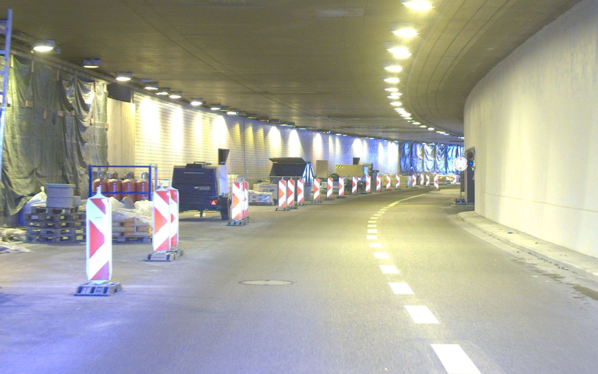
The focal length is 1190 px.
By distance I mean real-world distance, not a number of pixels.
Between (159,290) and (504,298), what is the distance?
4.33 m

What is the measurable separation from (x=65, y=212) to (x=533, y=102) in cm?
1086

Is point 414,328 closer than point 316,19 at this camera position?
Yes

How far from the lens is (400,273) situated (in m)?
17.9

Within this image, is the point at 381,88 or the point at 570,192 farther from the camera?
the point at 381,88

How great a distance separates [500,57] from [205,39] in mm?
8155

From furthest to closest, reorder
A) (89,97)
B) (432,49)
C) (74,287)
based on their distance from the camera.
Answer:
(89,97) → (432,49) → (74,287)

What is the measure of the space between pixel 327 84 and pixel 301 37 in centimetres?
1532

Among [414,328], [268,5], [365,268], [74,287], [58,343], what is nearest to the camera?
[58,343]

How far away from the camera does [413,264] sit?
1953cm

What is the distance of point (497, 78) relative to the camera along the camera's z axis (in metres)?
35.9

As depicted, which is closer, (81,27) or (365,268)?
(365,268)

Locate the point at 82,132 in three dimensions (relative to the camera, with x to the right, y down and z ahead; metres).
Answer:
(-5.99, -1.49, 32.95)

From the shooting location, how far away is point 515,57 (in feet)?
100

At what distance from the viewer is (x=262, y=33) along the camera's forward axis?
2560 centimetres

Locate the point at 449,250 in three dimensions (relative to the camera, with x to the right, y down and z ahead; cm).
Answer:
(288, 121, 2293)

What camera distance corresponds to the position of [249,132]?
6261cm

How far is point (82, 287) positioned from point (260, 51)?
15.2 m

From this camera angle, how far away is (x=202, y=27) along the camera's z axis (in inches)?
965

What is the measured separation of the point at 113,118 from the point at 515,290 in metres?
23.0

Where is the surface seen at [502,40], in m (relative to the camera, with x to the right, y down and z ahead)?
(4.52, -3.23, 26.52)

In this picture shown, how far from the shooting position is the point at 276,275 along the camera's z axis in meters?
17.4

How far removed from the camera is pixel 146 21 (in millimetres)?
23536
